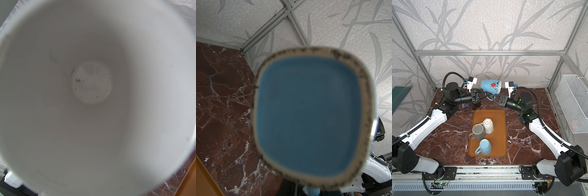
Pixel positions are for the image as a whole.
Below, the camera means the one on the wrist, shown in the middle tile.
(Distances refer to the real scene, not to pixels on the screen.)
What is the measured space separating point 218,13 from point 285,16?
1.022 ft

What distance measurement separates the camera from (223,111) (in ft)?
1.53

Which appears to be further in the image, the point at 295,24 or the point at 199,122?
the point at 295,24

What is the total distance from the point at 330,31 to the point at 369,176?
2.182ft

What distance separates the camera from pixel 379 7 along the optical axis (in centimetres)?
49.4

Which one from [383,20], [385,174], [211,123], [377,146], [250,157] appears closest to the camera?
[385,174]

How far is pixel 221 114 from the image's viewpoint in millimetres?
456

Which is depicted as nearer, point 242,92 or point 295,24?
point 242,92

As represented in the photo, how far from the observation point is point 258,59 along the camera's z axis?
30.53 inches

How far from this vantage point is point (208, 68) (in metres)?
0.50

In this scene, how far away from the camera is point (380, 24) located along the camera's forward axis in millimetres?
507

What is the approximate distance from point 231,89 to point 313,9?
572mm

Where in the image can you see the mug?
(306, 119)

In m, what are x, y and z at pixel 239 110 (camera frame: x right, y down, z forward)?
(-0.236, 0.052, 0.524)

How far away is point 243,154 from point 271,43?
1.941ft

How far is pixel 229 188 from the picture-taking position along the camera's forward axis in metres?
0.37

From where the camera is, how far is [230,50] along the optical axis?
0.65 m

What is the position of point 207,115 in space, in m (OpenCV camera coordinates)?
(-0.286, 0.055, 0.418)
